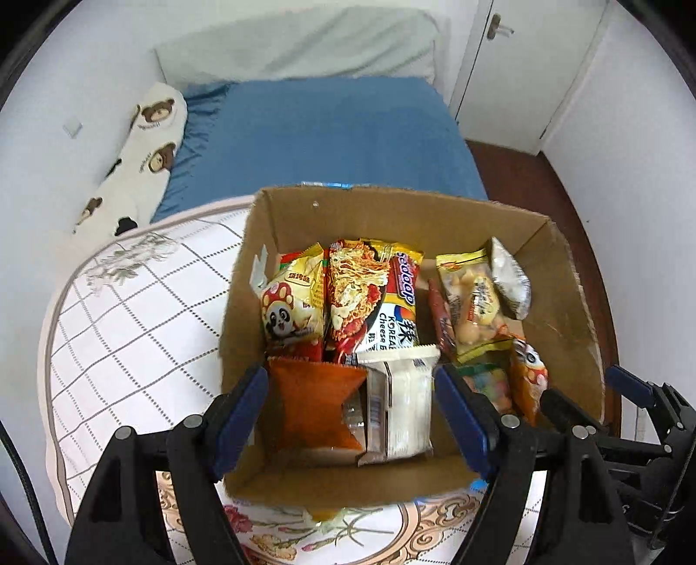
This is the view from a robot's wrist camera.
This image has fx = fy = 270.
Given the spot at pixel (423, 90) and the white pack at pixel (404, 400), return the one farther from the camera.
spot at pixel (423, 90)
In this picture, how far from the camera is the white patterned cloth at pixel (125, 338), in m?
0.231
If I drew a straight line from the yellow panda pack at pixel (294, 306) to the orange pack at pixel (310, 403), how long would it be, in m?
0.080
